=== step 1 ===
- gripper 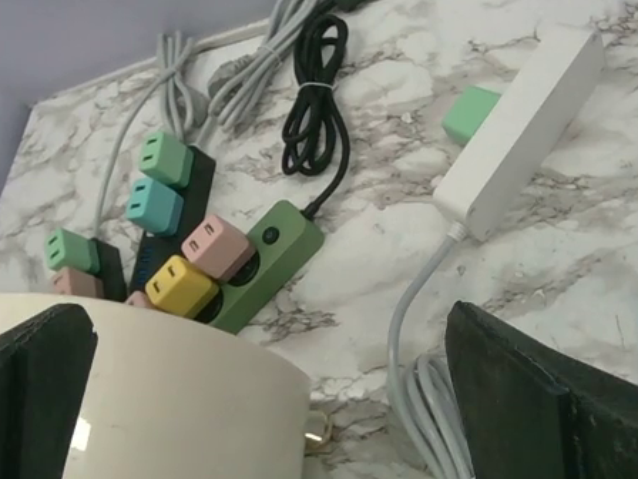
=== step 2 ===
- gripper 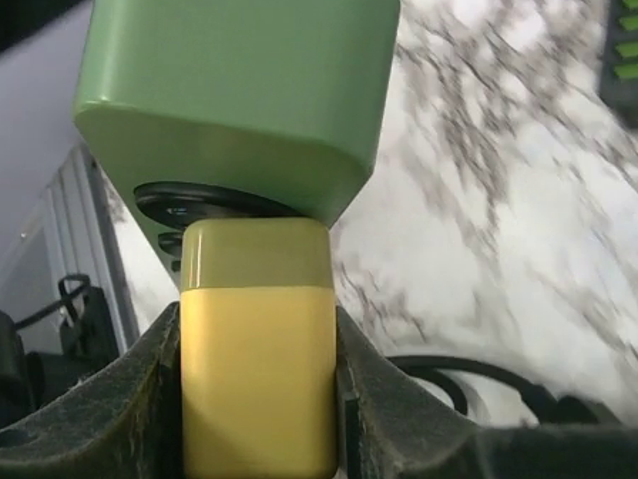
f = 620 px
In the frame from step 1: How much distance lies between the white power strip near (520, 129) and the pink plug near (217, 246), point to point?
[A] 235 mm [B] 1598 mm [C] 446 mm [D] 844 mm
A

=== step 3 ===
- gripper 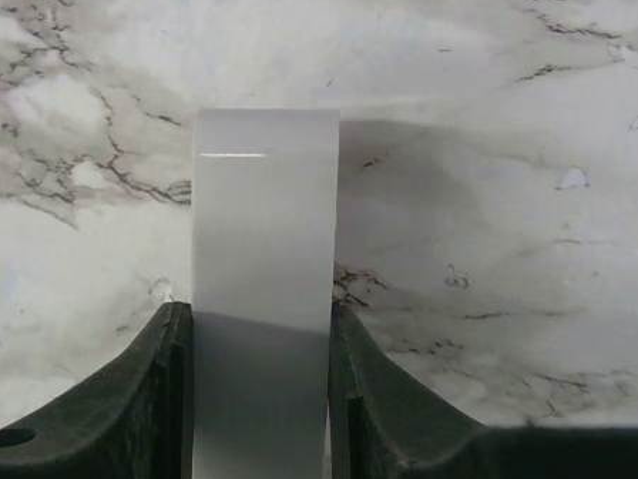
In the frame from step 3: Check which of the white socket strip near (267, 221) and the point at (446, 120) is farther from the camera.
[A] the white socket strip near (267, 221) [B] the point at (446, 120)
B

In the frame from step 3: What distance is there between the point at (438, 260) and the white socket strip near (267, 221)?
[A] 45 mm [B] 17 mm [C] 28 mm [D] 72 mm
D

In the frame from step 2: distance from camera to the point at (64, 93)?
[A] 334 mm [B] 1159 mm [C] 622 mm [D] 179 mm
C

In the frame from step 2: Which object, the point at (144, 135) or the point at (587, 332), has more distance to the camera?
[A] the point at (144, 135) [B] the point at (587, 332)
B

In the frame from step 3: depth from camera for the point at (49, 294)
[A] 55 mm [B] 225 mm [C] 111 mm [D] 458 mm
B

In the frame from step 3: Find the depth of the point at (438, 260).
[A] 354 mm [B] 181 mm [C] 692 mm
B

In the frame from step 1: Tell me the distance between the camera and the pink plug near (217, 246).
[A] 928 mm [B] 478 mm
B

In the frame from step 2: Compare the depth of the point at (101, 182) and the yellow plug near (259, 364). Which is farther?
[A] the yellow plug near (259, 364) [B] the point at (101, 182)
B

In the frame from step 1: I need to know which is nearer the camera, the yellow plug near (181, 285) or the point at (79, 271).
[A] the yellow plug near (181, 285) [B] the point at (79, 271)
A

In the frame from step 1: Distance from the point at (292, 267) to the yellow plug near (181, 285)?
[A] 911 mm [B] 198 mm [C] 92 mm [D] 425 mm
C

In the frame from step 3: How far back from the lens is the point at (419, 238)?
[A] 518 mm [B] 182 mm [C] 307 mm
B

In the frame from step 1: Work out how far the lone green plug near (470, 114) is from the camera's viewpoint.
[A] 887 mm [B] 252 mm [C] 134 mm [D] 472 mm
D

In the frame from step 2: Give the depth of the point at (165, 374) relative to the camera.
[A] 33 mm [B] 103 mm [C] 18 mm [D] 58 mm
B

